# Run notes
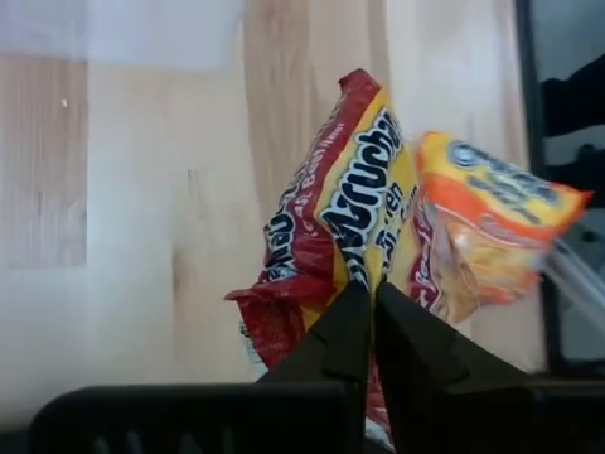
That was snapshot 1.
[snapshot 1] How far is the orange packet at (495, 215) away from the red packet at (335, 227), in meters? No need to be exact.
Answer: 0.18 m or so.
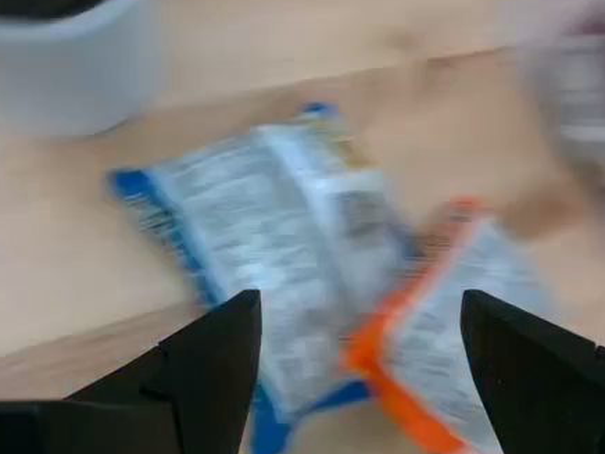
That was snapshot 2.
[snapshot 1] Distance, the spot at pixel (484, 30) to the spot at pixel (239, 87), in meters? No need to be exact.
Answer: About 0.21 m, straight-line.
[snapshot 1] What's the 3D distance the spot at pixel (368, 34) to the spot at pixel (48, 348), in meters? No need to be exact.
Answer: 0.28 m or so.
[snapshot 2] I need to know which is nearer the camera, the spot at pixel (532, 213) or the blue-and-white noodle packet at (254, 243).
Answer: The blue-and-white noodle packet at (254, 243) is in front.
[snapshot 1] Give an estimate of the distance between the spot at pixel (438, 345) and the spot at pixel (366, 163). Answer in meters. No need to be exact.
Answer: The distance is about 0.06 m.
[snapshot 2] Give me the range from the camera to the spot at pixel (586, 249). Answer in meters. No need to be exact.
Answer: I'd say 0.28 m.
